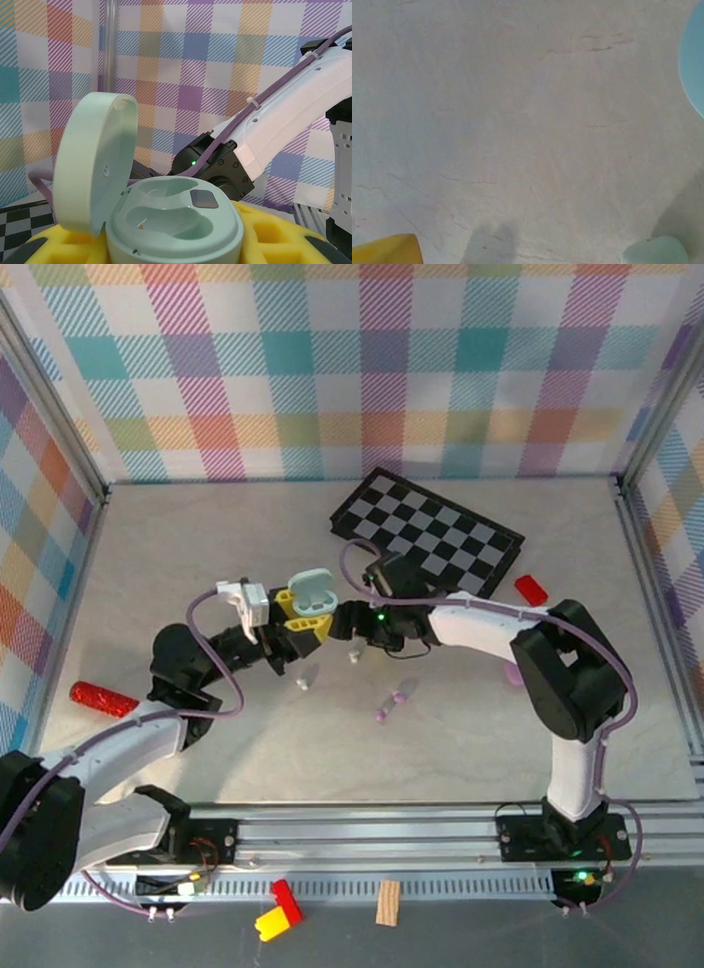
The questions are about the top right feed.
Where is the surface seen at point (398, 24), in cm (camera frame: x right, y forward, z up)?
(-6.9, 20.4, 5.7)

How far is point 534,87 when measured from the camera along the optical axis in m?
0.151

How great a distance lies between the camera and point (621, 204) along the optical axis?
134 mm

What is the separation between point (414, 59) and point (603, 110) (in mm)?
113

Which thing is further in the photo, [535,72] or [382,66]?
[382,66]

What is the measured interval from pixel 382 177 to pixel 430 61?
8.8cm

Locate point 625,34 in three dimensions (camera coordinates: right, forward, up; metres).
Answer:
(0.032, 0.122, 0.033)

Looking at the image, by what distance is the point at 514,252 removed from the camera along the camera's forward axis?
0.173 metres

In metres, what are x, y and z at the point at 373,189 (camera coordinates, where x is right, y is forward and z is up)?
(-0.096, 0.246, -0.035)

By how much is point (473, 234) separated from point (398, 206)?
65 millimetres

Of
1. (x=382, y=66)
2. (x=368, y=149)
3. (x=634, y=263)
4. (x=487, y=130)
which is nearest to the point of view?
(x=634, y=263)

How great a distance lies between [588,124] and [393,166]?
13.7cm

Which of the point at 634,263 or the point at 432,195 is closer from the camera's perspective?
the point at 634,263

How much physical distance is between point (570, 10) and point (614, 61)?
26 millimetres

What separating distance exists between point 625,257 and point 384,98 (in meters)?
0.161

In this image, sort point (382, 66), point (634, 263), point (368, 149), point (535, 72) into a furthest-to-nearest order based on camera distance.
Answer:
1. point (368, 149)
2. point (382, 66)
3. point (535, 72)
4. point (634, 263)

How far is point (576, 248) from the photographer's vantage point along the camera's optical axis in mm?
150

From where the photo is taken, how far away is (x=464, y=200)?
0.190 metres

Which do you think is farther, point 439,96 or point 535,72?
point 439,96

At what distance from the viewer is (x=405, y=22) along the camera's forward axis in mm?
200

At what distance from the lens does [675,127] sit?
11.6cm

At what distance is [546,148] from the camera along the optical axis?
152 mm

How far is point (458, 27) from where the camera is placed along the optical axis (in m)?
0.174
